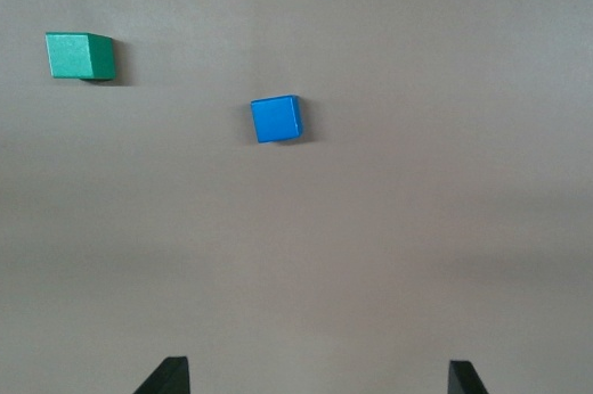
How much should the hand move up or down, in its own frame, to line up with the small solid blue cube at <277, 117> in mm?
126 mm up
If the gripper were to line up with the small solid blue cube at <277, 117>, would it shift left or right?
left
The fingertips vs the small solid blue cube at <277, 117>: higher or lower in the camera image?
lower
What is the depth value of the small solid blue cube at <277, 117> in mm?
521 mm
